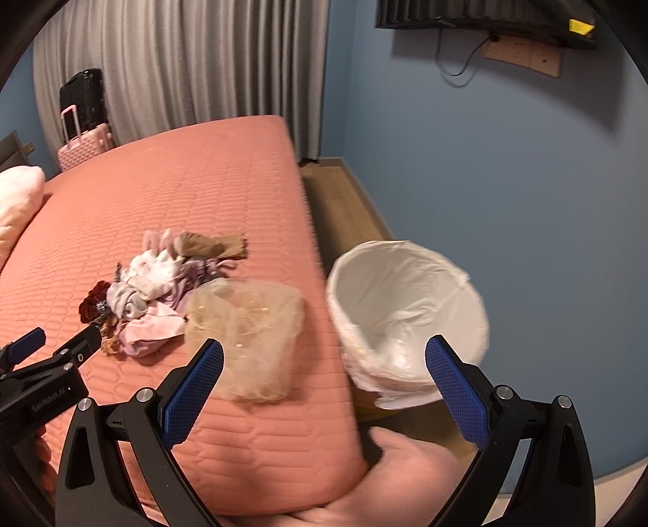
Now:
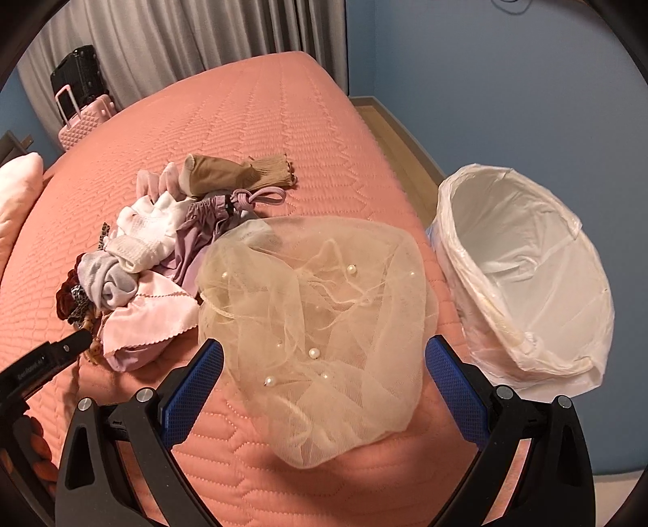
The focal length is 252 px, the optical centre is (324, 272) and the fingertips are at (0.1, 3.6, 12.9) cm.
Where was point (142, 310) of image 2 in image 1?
[150, 322]
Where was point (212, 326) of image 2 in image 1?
[192, 333]
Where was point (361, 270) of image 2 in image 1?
[269, 310]
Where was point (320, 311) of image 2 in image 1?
[247, 329]
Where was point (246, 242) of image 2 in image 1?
[213, 291]
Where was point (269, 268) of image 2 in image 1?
[224, 306]
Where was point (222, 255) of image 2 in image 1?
[199, 296]
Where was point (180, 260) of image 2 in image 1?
[175, 296]
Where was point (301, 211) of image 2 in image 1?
[247, 274]
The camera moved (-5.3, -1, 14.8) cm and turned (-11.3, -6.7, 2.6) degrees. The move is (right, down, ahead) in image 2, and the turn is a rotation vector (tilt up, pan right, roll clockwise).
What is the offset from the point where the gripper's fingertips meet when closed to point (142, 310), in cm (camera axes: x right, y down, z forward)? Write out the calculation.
Same point in image 1: (150, 322)
Lens distortion: too large to triangulate
Depth by eye ~ 15.9 cm
Right of the camera ~ -14.4 cm
Down from the camera ~ 3.0 cm
Offset = (right, down, depth) - fingertips = (-14.4, 3.0, 15.9) - (0.1, 3.6, 12.9) = (-14.5, -0.6, 3.0) cm
Would the fingertips close on that exact spot? no
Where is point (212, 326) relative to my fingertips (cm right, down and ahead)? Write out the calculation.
Same point in image 1: (192, 333)
Lens distortion: too large to triangulate
Depth by eye ~ 14.4 cm
Right of the camera ~ -7.0 cm
Down from the camera ~ 3.4 cm
Offset = (right, down, depth) - fingertips = (-7.0, 3.4, 14.4) - (0.1, 3.6, 12.9) = (-7.1, -0.2, 1.5) cm
Would the fingertips close on that exact spot? no
